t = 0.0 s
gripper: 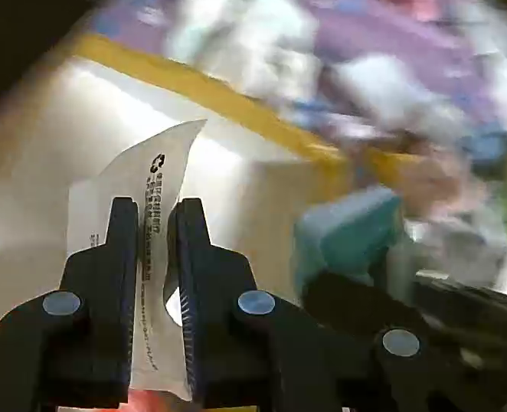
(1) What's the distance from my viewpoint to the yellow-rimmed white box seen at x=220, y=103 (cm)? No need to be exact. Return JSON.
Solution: {"result_cm": 27}
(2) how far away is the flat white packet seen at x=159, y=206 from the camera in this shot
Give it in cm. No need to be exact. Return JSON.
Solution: {"result_cm": 12}
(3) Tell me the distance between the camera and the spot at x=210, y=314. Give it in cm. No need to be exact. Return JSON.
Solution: {"result_cm": 9}
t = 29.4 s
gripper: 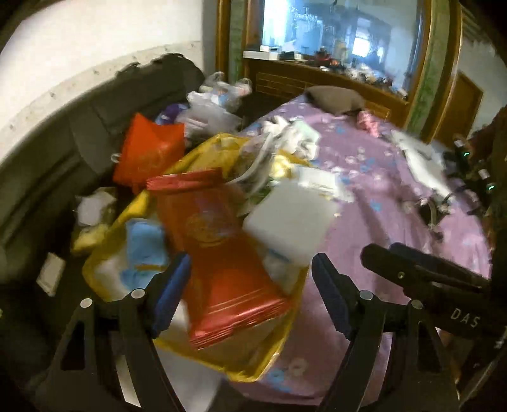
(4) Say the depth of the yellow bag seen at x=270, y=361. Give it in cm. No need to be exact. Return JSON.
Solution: {"result_cm": 11}
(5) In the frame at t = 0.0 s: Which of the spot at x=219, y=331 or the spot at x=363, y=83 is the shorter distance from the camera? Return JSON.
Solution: {"result": "spot at x=219, y=331"}
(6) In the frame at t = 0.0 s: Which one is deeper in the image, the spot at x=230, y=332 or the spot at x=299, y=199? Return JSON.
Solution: {"result": "spot at x=299, y=199"}
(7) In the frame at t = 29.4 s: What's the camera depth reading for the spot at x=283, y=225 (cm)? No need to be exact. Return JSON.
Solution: {"result_cm": 16}
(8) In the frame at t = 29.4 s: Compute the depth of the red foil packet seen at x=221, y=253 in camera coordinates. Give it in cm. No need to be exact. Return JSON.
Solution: {"result_cm": 14}
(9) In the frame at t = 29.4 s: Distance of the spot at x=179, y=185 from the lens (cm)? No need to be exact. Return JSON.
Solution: {"result_cm": 19}
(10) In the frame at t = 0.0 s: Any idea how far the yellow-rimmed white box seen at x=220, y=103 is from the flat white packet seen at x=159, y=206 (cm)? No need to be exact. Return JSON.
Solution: {"result_cm": 16}
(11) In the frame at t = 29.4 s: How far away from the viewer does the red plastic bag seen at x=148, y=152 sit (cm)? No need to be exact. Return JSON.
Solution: {"result_cm": 62}
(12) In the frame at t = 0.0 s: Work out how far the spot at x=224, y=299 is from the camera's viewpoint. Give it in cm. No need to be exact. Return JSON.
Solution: {"result_cm": 9}
